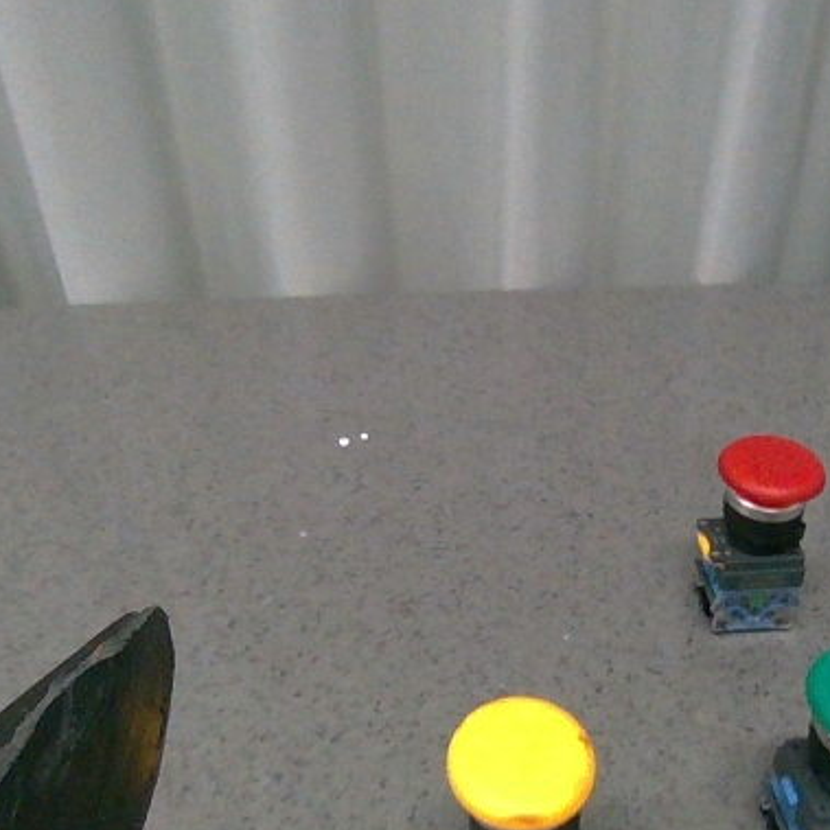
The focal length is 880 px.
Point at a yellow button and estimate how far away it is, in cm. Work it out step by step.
Position in the image: (522, 765)
Edge pixels: (470, 714), (572, 816)
Apparent size = sqrt((572 - 470)^2 + (816 - 714)^2) = 144 px
Actual size ≈ 3.7 cm
Distance = focal length * actual size / apparent size = 880 * 3.7 / 144 = 22.6 cm
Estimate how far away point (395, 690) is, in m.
0.34
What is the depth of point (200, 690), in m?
0.34
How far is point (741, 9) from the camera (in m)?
0.54
